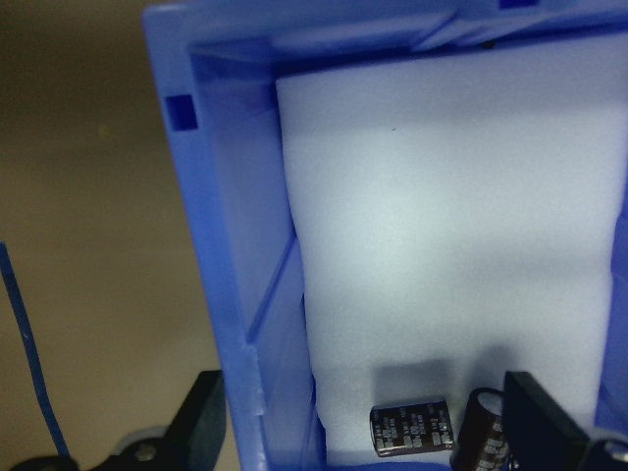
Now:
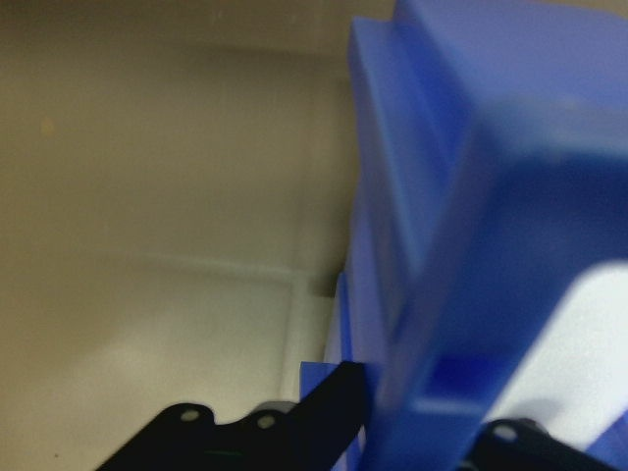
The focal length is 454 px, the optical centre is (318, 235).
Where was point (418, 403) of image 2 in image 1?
moved
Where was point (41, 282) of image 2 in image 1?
[115, 271]
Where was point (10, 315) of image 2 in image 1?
[91, 309]
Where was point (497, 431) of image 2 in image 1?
on the gripper
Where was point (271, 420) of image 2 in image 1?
on the gripper
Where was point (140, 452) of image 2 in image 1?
on the gripper
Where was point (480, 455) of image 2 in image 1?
on the gripper
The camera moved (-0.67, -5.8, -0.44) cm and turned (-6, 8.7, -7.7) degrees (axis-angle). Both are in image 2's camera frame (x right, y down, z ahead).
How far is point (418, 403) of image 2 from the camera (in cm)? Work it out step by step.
In image 1: it moved, so can't triangulate
Depth by eye ~ 9.1 cm
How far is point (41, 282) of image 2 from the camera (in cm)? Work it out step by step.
In image 1: (115, 271)
Lens distortion: small
With the camera's turn undone = (115, 271) rotated by (6, -8.7, 7.7) degrees = (26, 190)
Parallax in y = 190 - 282 = -92 px
Pixels from centre = 190 - 235 = -45 px
Depth = (focal length * move down - pixels from centre * move ahead) / parallax = (454 * (-5.8) - (-45) * (-0.44)) / (-92) = (-2633.2 - 19.8) / (-92) = -2653 / (-92) = 28.8 cm
